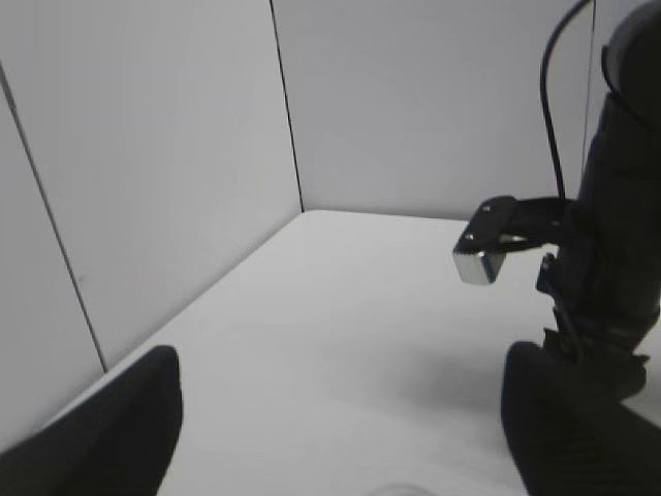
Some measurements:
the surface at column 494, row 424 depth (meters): 0.386
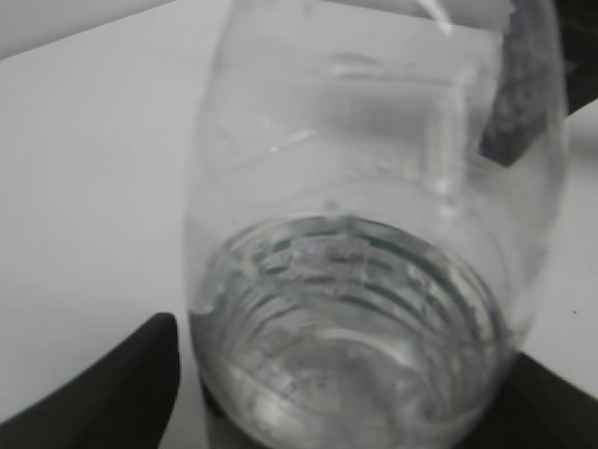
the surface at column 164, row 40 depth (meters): 0.417
